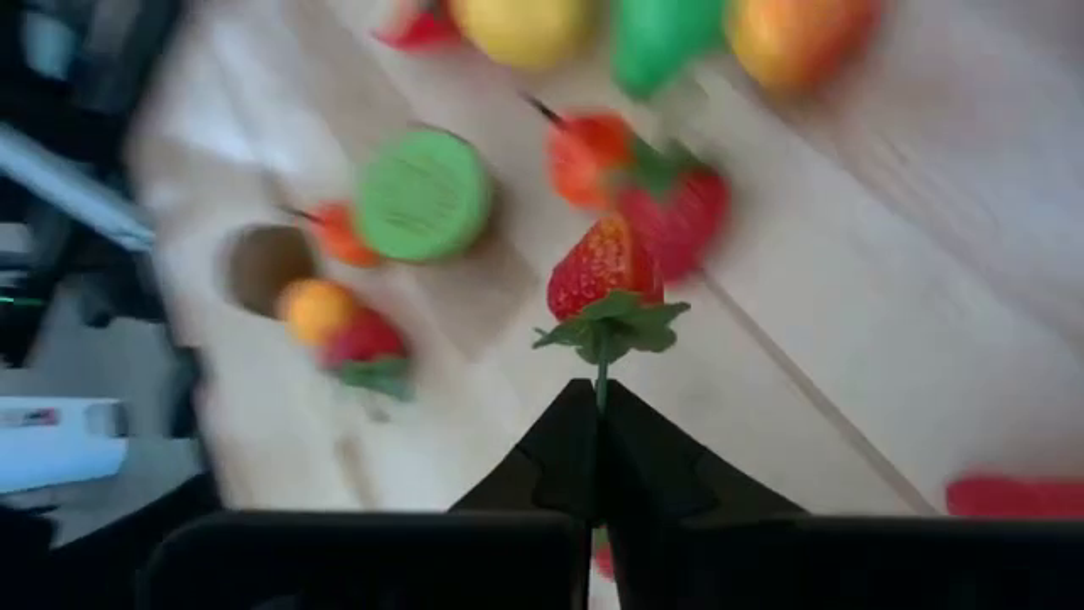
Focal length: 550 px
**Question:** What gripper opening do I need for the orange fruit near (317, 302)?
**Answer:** 3 centimeters

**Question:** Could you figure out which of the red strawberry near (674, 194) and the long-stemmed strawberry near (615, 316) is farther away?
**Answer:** the red strawberry

